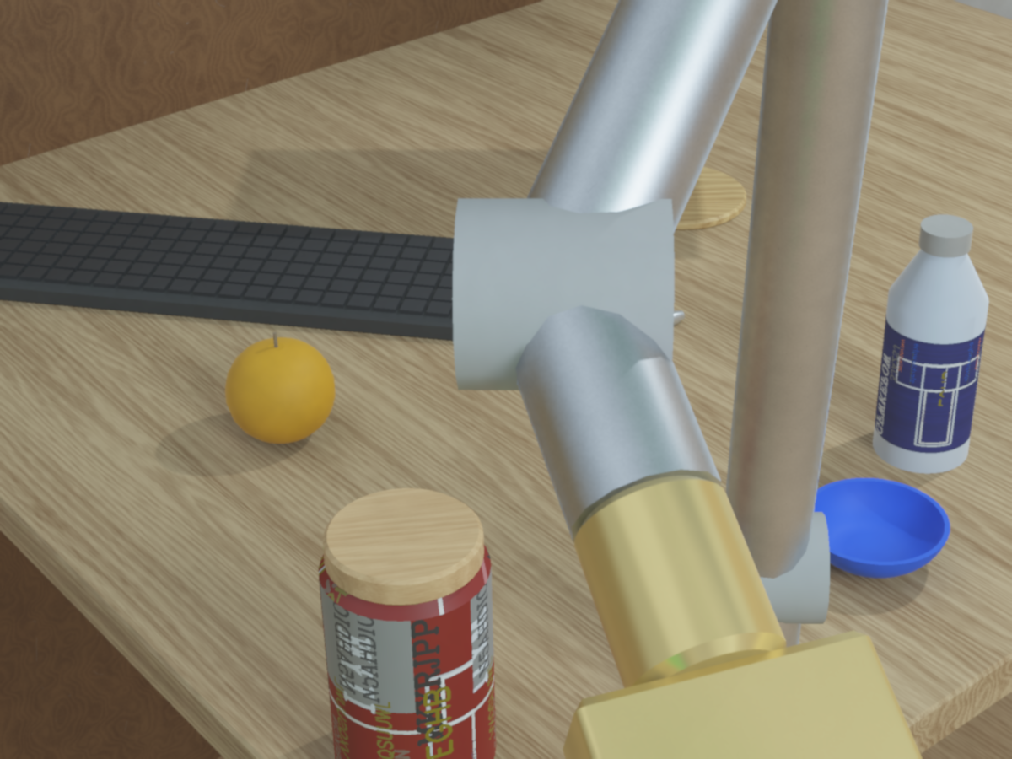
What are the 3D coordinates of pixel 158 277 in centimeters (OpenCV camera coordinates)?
(-25.1, -7.3, 132.9)

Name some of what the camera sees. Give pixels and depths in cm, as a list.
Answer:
- bowl (881,526): 107.8 cm
- bottle (931,352): 108.7 cm

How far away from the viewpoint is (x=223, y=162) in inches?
60.47

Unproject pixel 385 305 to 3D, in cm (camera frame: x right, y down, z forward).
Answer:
(-8.4, -5.2, 128.8)

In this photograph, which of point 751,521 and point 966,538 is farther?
point 966,538

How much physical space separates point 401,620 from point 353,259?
55.8cm

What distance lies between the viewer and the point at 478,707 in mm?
880

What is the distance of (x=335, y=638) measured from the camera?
2.811ft

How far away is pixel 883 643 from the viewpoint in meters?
1.00

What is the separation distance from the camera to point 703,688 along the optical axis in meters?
0.43

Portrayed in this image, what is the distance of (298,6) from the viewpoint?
1.66 m

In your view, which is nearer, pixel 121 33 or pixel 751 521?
pixel 751 521

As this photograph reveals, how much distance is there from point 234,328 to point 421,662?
50.8cm

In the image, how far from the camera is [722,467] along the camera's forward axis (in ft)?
3.74

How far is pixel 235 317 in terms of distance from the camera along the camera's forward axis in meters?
1.30

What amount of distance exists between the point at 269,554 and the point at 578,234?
2.049ft

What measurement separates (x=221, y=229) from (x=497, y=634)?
0.51m

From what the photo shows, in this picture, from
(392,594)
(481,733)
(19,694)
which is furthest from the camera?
(19,694)
